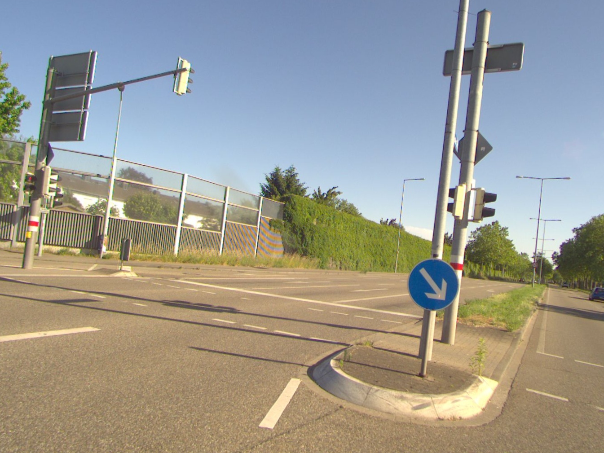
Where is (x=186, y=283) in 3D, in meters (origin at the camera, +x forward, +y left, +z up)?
(15.73, 3.99, -1.95)

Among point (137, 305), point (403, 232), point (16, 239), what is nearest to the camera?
point (137, 305)

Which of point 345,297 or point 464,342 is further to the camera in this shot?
point 345,297

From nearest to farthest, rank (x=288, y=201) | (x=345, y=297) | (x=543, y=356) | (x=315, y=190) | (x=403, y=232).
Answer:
(x=543, y=356) < (x=345, y=297) < (x=288, y=201) < (x=315, y=190) < (x=403, y=232)

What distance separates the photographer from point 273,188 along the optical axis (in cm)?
5100

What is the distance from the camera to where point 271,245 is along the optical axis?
3594cm

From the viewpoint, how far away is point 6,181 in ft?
88.8

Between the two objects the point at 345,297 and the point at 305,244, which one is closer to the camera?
the point at 345,297

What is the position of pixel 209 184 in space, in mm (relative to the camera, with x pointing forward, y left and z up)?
(29639, 5967, 2614)

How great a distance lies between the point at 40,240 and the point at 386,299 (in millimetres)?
18216

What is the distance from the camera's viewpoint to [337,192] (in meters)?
51.6

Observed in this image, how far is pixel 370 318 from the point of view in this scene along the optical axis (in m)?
10.5

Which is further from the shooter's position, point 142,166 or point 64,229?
point 142,166

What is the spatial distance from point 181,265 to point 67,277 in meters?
11.5

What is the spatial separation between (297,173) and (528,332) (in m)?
42.8

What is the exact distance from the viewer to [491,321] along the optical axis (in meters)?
11.4

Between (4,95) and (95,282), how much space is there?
20.7 meters

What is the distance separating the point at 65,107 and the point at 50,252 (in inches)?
453

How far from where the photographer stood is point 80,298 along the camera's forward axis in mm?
9827

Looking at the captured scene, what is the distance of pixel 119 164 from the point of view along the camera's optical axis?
25225 millimetres

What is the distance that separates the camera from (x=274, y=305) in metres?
11.7

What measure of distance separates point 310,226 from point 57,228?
19402 mm

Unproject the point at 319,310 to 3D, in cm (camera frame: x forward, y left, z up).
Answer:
(1136, -48, -210)
